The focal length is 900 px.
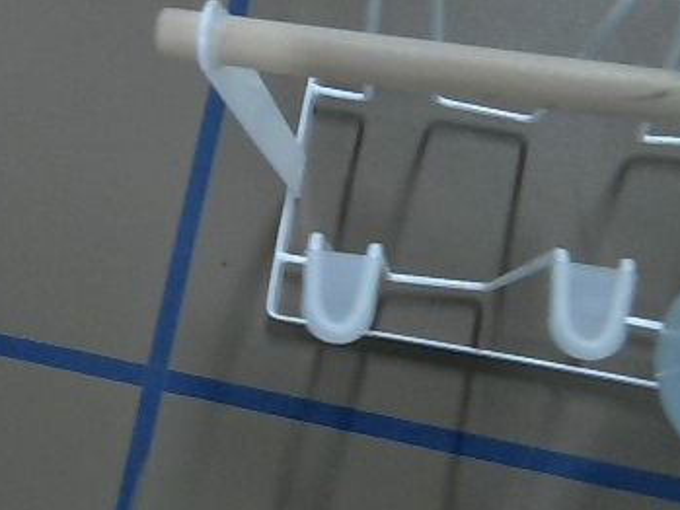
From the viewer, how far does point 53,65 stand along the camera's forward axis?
0.433 metres

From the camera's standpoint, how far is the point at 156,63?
42.7cm

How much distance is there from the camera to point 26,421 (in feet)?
1.335

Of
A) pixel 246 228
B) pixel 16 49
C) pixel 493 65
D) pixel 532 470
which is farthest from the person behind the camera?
pixel 16 49

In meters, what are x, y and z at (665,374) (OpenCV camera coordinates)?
(0.091, 0.034, 0.259)

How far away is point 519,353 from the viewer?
0.387m

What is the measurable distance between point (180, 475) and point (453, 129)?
19.6 cm

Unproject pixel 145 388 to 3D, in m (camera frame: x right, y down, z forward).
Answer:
(-0.088, 0.060, 0.403)

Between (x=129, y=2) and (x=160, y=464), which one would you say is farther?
(x=129, y=2)

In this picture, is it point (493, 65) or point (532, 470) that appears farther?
point (532, 470)

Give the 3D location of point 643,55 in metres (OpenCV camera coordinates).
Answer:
(0.133, -0.088, 0.401)

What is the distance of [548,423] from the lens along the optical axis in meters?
0.382

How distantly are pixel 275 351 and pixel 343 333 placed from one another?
0.526ft

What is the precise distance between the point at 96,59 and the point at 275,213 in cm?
11.9

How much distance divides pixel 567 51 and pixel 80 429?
277mm

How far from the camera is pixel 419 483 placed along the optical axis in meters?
0.384

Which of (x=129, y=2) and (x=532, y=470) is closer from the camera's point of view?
(x=532, y=470)

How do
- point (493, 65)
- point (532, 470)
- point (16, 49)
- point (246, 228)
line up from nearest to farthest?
point (493, 65) < point (532, 470) < point (246, 228) < point (16, 49)

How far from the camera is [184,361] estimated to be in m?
0.403

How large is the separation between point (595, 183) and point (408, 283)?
91 mm

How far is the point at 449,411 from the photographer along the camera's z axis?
15.24 inches

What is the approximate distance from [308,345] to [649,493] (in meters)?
0.152

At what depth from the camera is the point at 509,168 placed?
0.399 m
